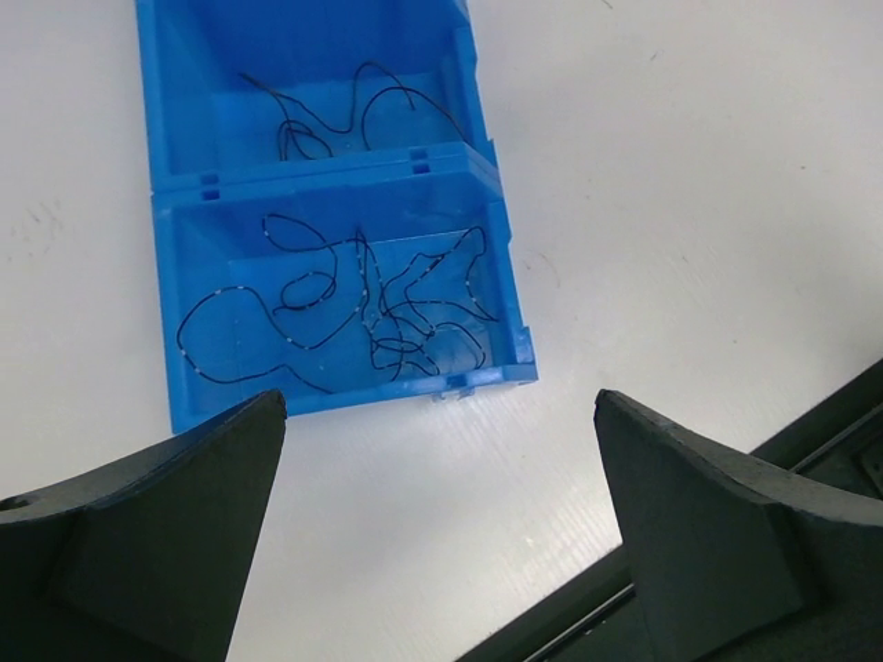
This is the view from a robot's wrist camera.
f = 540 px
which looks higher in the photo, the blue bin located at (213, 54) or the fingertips the blue bin located at (213, 54)
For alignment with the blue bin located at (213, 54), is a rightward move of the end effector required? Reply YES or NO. NO
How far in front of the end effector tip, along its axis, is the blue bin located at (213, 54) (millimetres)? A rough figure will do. about 351 millimeters
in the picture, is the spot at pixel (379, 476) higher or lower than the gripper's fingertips lower
